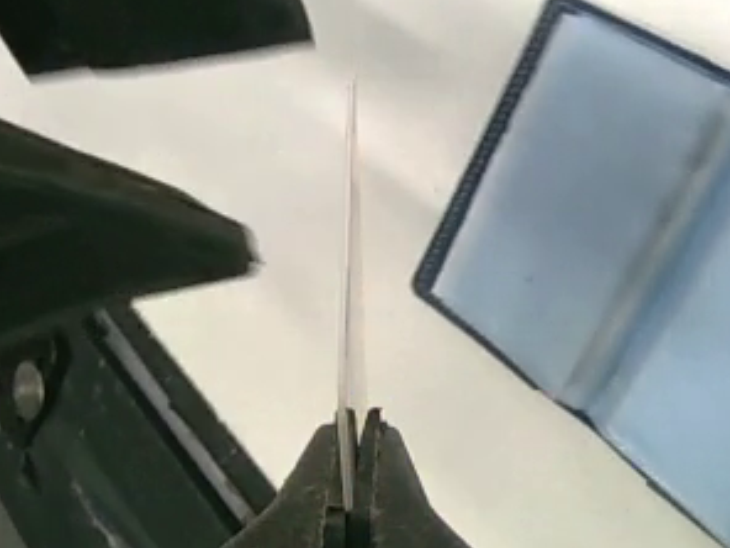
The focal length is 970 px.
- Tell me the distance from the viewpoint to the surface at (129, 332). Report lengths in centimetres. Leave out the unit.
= 44.7
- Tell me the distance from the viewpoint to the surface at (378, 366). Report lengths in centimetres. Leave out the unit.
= 33.4
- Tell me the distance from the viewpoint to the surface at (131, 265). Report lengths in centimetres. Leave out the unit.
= 19.0
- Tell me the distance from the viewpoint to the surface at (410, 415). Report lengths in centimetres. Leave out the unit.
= 32.3
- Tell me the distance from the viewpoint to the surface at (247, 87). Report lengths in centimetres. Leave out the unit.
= 38.7
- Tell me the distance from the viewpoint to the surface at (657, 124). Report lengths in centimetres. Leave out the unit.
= 25.3
